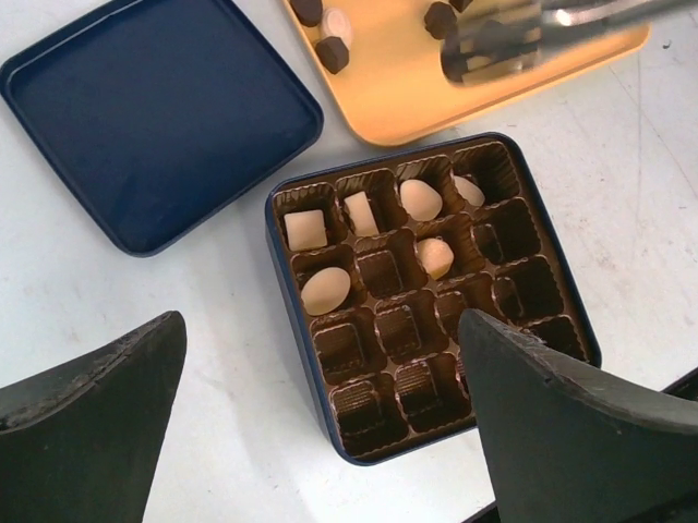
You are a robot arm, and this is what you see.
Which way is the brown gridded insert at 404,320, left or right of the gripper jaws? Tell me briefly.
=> I'm going with right.
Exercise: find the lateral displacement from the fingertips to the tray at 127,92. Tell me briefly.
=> 15cm left, roughly.
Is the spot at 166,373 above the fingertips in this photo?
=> No.
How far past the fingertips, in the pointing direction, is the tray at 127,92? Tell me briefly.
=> 25cm in the pointing direction.
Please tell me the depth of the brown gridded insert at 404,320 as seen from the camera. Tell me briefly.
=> Maybe 34cm.
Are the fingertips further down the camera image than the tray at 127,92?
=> Yes.
